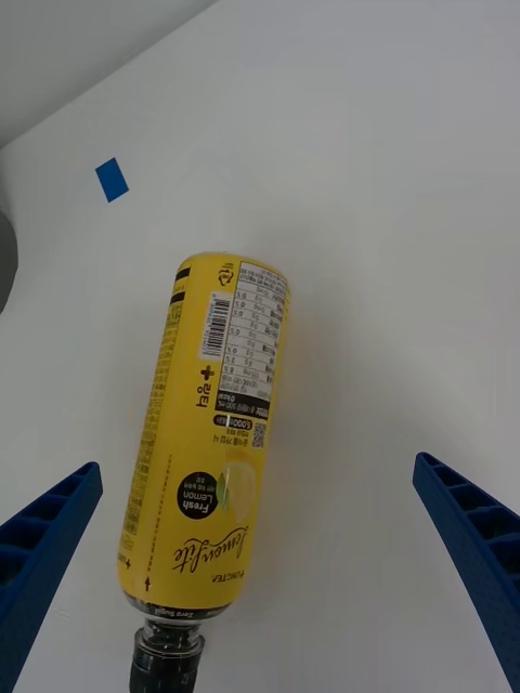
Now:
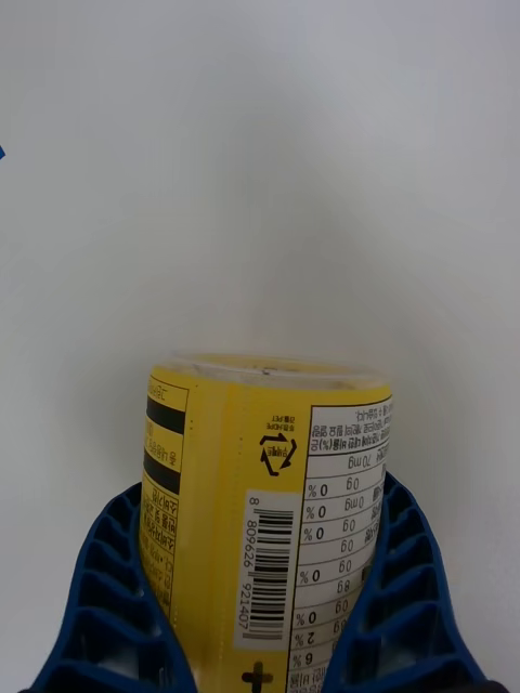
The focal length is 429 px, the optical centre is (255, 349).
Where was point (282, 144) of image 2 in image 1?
[277, 189]
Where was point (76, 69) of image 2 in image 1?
[175, 153]
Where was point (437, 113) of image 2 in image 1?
[355, 176]
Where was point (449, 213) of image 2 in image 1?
[359, 222]
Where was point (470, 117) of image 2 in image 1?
[371, 179]
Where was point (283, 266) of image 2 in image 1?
[271, 247]
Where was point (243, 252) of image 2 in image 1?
[251, 240]
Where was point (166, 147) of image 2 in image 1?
[216, 189]
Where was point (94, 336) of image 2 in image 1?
[162, 282]
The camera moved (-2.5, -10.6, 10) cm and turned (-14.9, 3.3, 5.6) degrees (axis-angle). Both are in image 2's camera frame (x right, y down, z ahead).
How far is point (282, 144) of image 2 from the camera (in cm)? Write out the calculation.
Match in image 1: (277, 189)
Lens distortion: small
Corrected for the turn = (277, 189) rotated by (14.9, -3.3, -5.6) degrees = (230, 44)
Parallax in y = 44 - 144 = -100 px
Pixels from centre = 44 - 349 = -305 px
Depth = (focal length × move down - pixels from centre × move ahead) / parallax = (429 × (-10.6) - (-305) × 10) / (-100) = (-4547.4 - (-3050)) / (-100) = -1497.4 / (-100) = 15.0 cm
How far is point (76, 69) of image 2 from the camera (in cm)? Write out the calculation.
Match in image 1: (175, 153)
Lens distortion: too large to triangulate
Depth by eye ≈ 16.6 cm
